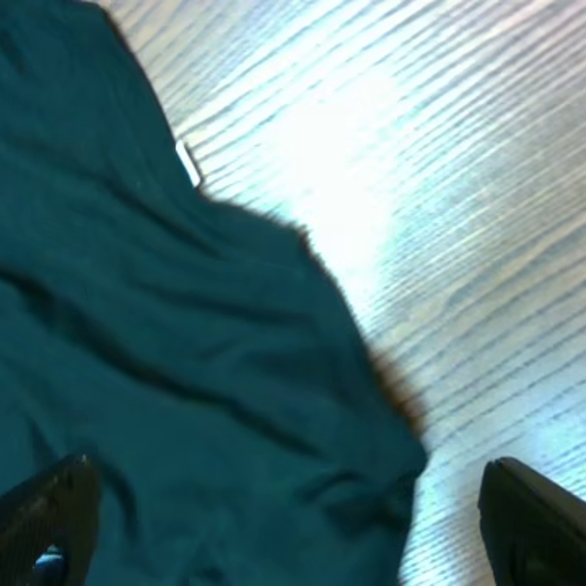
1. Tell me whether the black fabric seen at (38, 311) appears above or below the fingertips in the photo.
above
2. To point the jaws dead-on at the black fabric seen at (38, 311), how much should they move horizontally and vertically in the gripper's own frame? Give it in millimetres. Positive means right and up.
[-162, -81]
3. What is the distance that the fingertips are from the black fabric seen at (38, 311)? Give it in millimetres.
290
